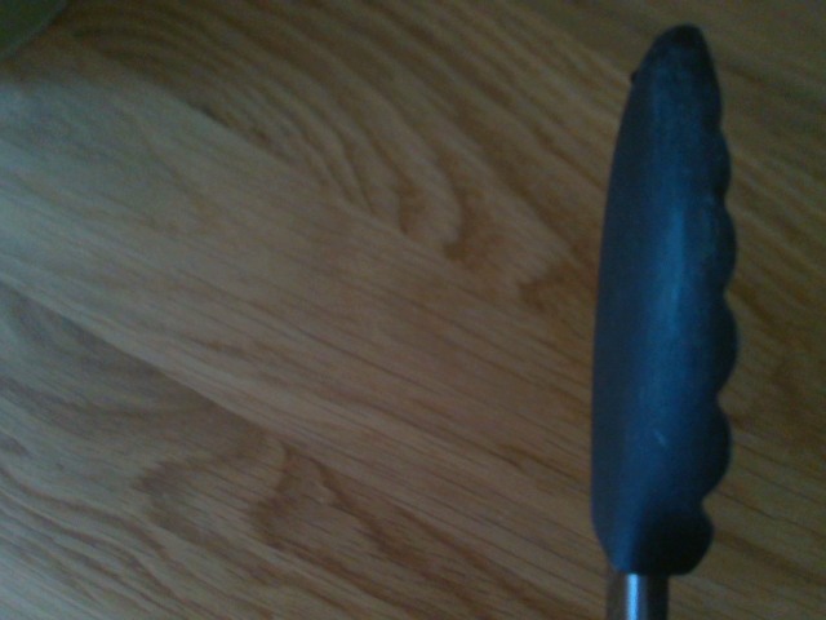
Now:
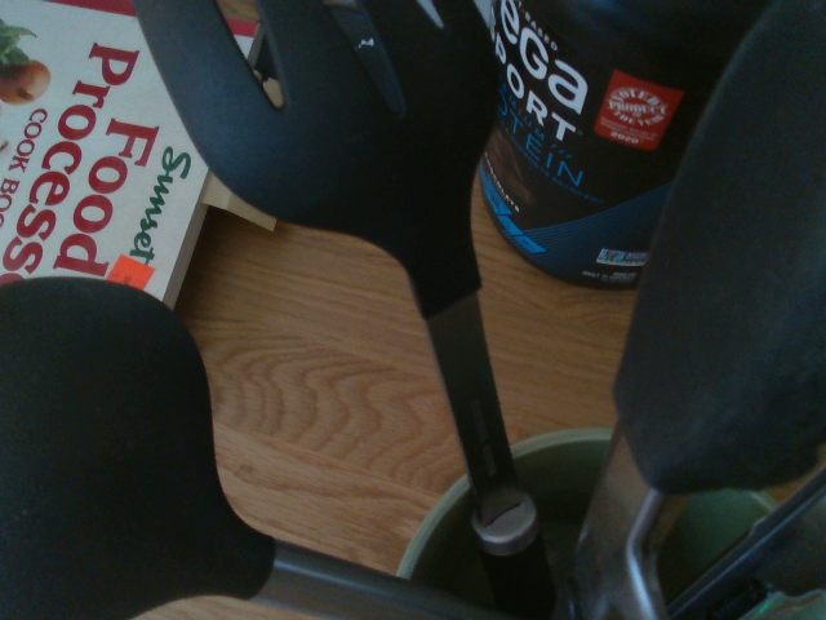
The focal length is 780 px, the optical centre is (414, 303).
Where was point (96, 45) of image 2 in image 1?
out of view
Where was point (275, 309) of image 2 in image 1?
out of view
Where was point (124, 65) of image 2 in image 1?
out of view
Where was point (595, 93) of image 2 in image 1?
out of view
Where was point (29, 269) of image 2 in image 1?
out of view
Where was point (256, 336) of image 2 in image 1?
out of view
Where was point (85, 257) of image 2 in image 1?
out of view
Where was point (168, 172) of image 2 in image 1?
out of view
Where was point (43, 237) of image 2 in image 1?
out of view
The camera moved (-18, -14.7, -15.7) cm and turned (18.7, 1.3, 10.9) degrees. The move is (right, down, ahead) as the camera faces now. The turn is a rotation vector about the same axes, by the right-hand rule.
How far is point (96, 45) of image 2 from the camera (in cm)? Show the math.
In image 1: out of view, so can't triangulate
Depth by eye: about 39.3 cm
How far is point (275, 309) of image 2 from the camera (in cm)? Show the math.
In image 1: out of view, so can't triangulate
Depth by eye: about 38.5 cm
